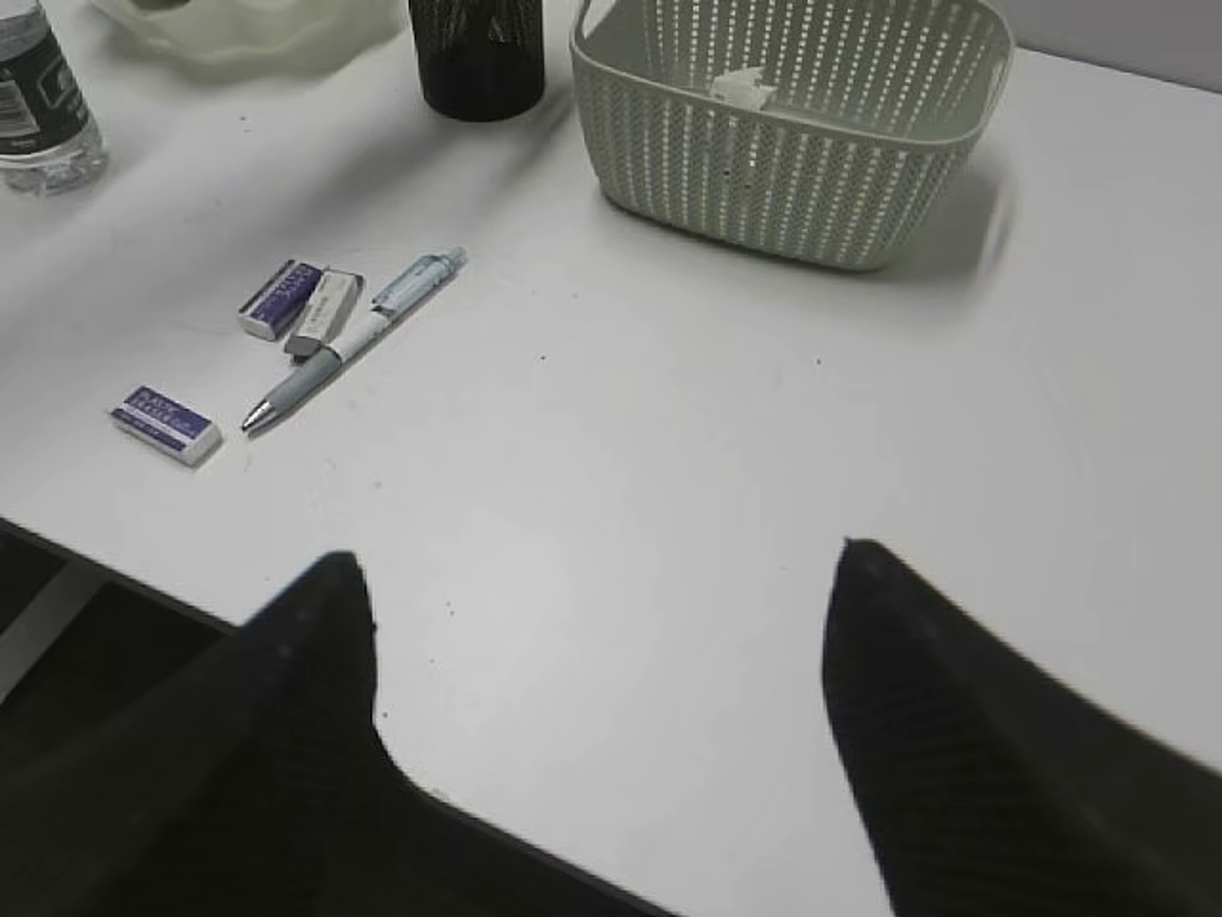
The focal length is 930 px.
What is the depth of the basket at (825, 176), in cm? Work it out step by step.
True size ≈ 18.8 cm
Edge pixels: (585, 135), (978, 135)
Size in the image = 978 - 585 = 393 px
Distance from the camera = focal length · true size / size in the image = 930 · 18.8 / 393 = 44.5 cm
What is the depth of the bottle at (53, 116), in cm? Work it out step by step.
True size ≈ 8.1 cm
Edge pixels: (53, 37), (53, 193)
Size in the image = 193 - 37 = 156 px
Distance from the camera = focal length · true size / size in the image = 930 · 8.1 / 156 = 48.3 cm
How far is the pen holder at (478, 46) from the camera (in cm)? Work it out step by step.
True size ≈ 7.3 cm
Edge pixels: (419, 61), (543, 61)
Size in the image = 543 - 419 = 124 px
Distance from the camera = focal length · true size / size in the image = 930 · 7.3 / 124 = 54.8 cm
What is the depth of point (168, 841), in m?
0.066
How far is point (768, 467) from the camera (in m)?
0.408
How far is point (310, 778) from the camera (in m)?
0.097
